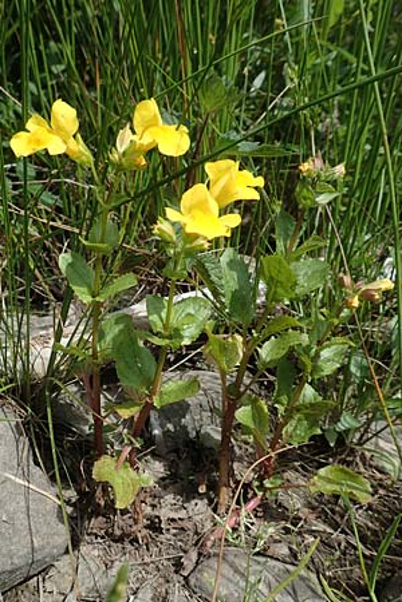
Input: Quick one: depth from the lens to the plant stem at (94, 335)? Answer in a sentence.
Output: Looking through the camera, the plant stem at (94, 335) is about 86.5 cm away.
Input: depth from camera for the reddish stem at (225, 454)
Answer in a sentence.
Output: The distance between the lens and the reddish stem at (225, 454) is 93.6 cm.
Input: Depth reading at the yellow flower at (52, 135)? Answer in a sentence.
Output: The yellow flower at (52, 135) has a depth from the camera of 81.4 cm.
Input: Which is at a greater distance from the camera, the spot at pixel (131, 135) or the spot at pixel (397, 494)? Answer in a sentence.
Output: Of the spot at pixel (131, 135) and the spot at pixel (397, 494), the more distant from the viewpoint is the spot at pixel (397, 494).
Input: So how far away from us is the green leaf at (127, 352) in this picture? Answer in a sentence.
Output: The distance between the lens and the green leaf at (127, 352) is 87.4 cm.
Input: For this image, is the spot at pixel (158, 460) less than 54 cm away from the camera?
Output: no
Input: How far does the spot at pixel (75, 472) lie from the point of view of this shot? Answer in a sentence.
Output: The spot at pixel (75, 472) sits 95.5 cm from the camera.
